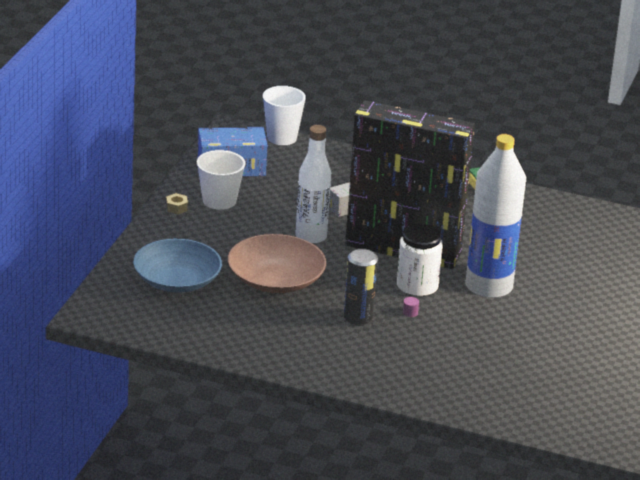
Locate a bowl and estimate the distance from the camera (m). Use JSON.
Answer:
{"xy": [277, 262], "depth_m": 4.599}

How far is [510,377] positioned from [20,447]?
113.3cm

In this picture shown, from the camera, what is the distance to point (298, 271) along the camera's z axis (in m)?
4.578

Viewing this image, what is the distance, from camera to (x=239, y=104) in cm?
675.5

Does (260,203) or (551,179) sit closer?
(260,203)

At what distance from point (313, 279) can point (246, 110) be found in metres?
2.286

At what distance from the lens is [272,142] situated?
16.351 feet

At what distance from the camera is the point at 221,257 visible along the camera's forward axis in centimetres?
461.2

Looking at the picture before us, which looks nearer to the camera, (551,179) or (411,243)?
(411,243)

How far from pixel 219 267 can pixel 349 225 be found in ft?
0.934

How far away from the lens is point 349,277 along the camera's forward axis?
4.401 meters

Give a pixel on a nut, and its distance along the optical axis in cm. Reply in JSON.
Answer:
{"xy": [176, 203], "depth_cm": 472.7}

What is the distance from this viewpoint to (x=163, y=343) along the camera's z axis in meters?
4.363

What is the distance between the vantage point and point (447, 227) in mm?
4579

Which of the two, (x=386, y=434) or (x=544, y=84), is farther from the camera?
(x=544, y=84)

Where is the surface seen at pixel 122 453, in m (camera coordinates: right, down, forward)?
(-0.431, 0.466, 5.399)

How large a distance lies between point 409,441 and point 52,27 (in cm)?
140.0

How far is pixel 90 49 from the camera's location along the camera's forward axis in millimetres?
4830

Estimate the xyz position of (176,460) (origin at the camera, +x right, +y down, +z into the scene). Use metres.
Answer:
(-0.313, 0.481, 5.389)
